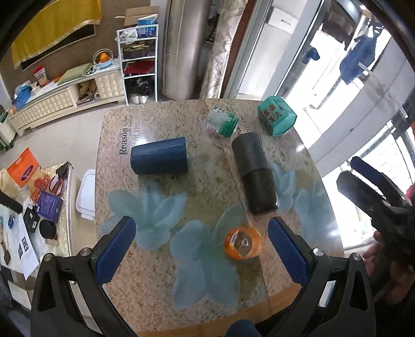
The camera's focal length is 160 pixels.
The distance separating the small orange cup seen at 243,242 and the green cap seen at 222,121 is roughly 11.0 in.
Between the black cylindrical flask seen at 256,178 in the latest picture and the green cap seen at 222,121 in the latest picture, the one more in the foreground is the black cylindrical flask.
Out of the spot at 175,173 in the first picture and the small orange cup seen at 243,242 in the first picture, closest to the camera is the small orange cup seen at 243,242 in the first picture.
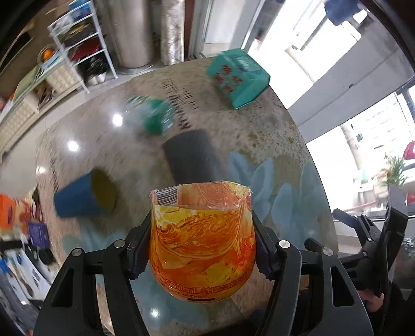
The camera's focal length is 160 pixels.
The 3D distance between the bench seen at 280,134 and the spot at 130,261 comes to 13.7 in.
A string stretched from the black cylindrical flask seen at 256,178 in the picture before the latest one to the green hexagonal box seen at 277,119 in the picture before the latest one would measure 8.6 in.
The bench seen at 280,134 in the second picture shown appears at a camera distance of 12.4 in.
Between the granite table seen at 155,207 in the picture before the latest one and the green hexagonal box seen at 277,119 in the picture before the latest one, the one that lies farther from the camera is the green hexagonal box.
